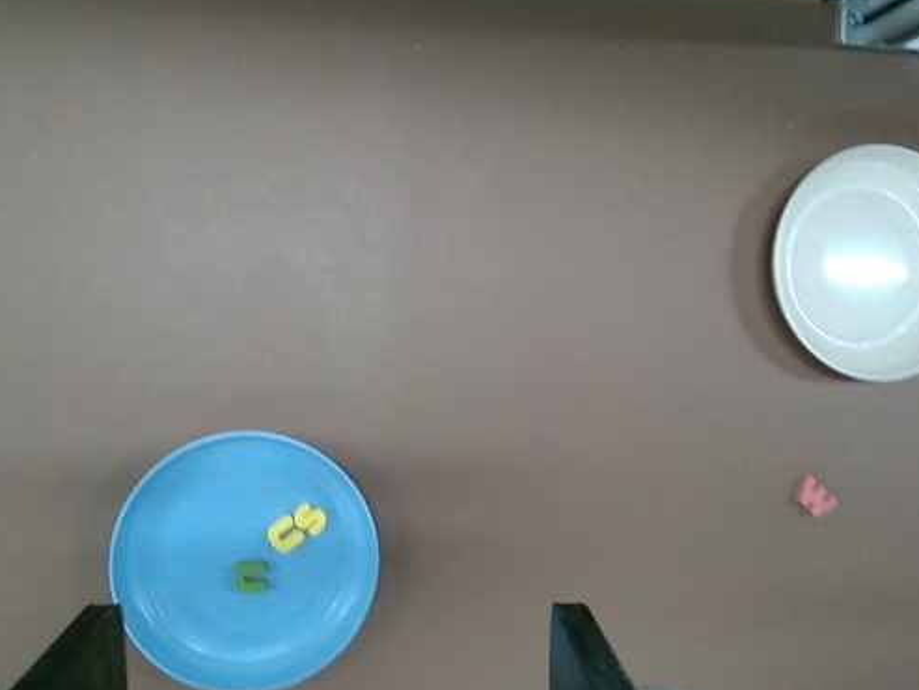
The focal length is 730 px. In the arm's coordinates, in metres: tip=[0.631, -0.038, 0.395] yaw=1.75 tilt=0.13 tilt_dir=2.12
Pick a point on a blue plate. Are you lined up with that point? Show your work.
Blue plate: at (233, 627)
Going straight down, the gripper lands at: (312, 405)
Offset right in the image: about -0.065 m
Offset up in the image: about -0.168 m
Image right, in the arm's axes = (cos(yaw), sin(yaw)) = (cos(1.75), sin(1.75)) = (-0.178, 0.984)
Image up, in the arm's axes = (-sin(yaw), cos(yaw)) = (-0.984, -0.178)
Move = offset right * image right + offset up * image up = -0.065 * (-0.178, 0.984) + (-0.168) * (-0.984, -0.178) = (0.177, -0.034) m
Target = tip + move = (0.631, -0.038) + (0.177, -0.034) = (0.808, -0.072) m
Distance to move = sqrt(0.177^2 + (-0.034)^2) = 0.180 m
Lined up (within 0.02 m)? 0.180 >= 0.02, so no
